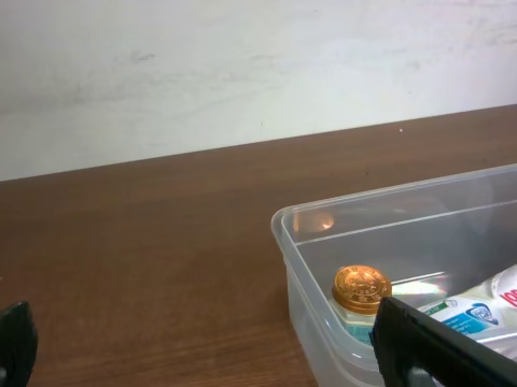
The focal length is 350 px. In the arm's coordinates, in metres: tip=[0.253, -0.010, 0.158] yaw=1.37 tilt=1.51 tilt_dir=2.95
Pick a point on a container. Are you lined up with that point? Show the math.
Container: pixel (439, 230)
Going straight down, the gripper lands: below the image
Offset right in the image ≈ 0.180 m
Offset up in the image ≈ 0.167 m
Image right, in the arm's axes = (cos(yaw), sin(yaw)) = (cos(1.37), sin(1.37)) = (0.199, 0.980)
Image up, in the arm's axes = (-sin(yaw), cos(yaw)) = (-0.980, 0.199)
Move = offset right * image right + offset up * image up = 0.180 * (0.199, 0.980) + 0.167 * (-0.980, 0.199) = (-0.128, 0.210) m
Goal = tip + move = (0.253, -0.010) + (-0.128, 0.210) = (0.125, 0.200) m
Length of the move = sqrt((-0.128)^2 + 0.210^2) = 0.246 m
Lined up (within 0.02 m)? 0.246 >= 0.02, so no
